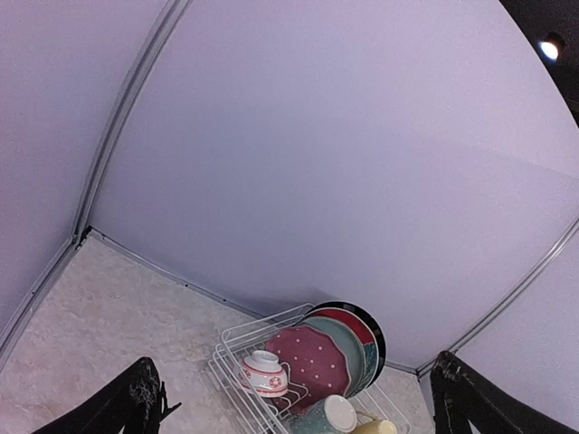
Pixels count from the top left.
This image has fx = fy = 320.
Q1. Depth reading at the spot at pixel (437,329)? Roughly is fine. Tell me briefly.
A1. Approximately 920mm.

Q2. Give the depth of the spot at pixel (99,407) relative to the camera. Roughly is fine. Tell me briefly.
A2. 61mm, roughly.

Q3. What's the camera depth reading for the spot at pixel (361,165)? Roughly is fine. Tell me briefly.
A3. Close to 620mm.

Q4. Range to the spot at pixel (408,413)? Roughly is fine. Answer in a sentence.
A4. The camera is 796mm from the spot at pixel (408,413).

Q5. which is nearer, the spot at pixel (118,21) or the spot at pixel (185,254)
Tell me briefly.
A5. Going with the spot at pixel (118,21).

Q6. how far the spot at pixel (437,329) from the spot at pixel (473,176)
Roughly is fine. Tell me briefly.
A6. Around 535mm.

